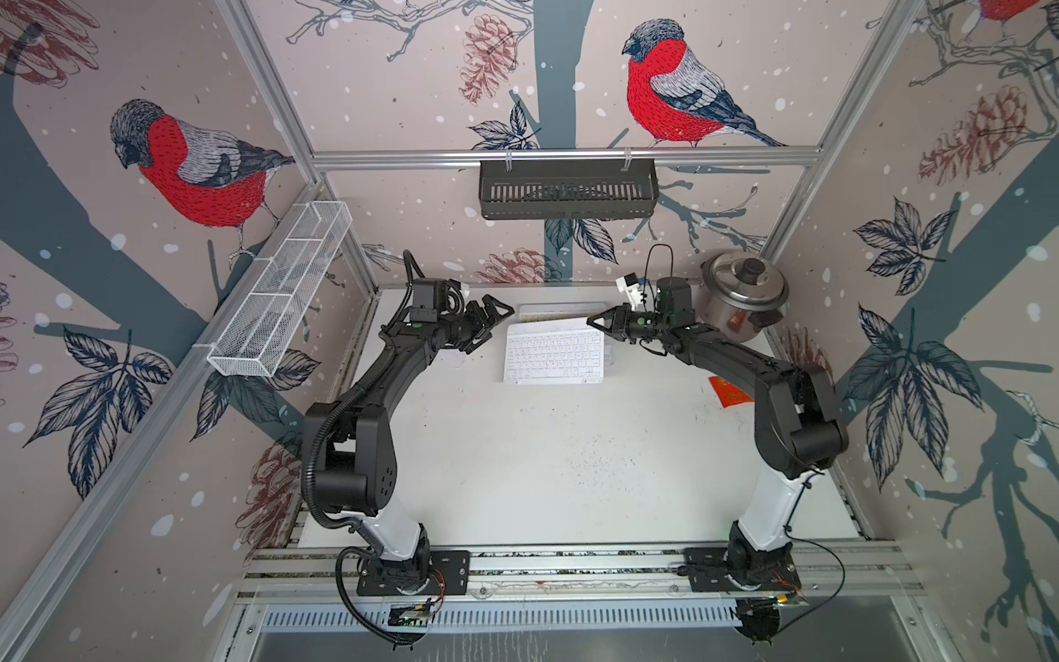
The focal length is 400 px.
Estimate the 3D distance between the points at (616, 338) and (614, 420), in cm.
21.4
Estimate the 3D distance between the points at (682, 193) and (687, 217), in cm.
8.2
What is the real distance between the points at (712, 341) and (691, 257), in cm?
59.6
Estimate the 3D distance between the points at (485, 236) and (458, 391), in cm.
44.1
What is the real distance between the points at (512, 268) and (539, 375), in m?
0.436
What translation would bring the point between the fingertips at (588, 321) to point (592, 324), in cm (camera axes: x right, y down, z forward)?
0.7, 0.7, -1.5
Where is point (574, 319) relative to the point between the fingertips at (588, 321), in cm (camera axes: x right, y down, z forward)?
-3.1, -0.5, 0.2
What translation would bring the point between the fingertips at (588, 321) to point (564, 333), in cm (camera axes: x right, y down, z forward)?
-5.3, 2.8, 0.9
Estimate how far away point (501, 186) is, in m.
0.958
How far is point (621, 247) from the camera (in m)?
1.185
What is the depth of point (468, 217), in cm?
109.9
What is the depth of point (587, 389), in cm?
100.8
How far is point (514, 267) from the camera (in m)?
1.235
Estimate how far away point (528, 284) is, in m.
1.277
